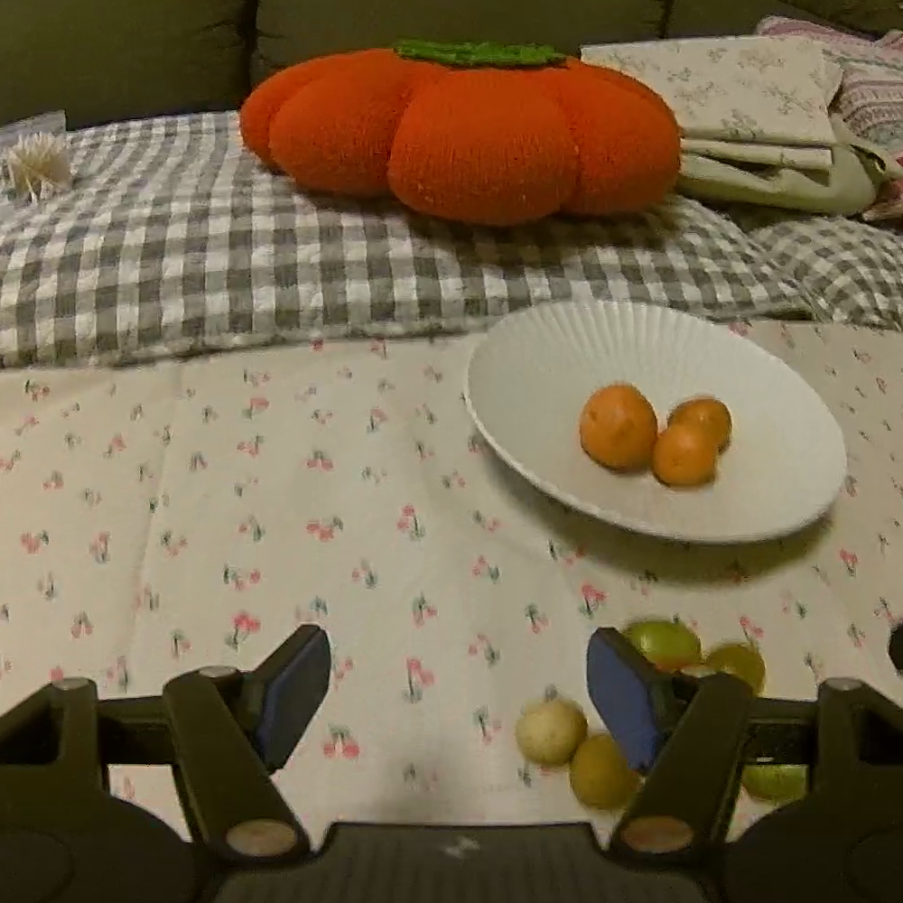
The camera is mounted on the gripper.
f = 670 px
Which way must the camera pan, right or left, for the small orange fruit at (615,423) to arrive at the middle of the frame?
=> right
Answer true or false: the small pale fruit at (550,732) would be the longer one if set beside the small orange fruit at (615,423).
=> false
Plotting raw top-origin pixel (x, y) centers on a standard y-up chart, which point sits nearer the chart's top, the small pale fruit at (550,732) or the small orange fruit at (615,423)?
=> the small pale fruit
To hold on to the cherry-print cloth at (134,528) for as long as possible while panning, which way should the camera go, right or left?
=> left
